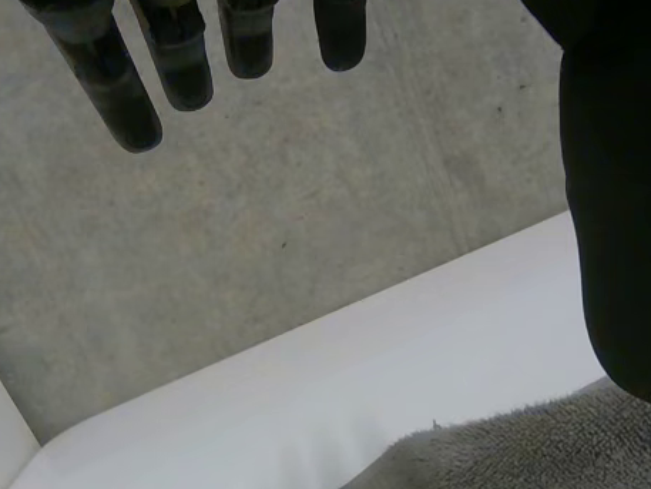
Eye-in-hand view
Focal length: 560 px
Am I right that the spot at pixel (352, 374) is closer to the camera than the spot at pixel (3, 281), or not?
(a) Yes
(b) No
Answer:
a
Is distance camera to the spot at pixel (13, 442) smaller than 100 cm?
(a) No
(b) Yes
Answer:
b
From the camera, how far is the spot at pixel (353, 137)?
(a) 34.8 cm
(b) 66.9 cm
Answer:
b
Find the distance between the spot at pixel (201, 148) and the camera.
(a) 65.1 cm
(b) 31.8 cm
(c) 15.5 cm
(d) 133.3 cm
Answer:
a
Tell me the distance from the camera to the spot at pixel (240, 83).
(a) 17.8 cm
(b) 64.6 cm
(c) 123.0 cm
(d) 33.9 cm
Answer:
b
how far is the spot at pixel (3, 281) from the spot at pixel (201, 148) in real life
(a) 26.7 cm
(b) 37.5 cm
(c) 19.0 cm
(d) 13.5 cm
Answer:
a
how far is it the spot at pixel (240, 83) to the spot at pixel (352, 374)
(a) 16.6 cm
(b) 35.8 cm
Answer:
b
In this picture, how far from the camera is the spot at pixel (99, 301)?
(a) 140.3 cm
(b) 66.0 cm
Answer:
b
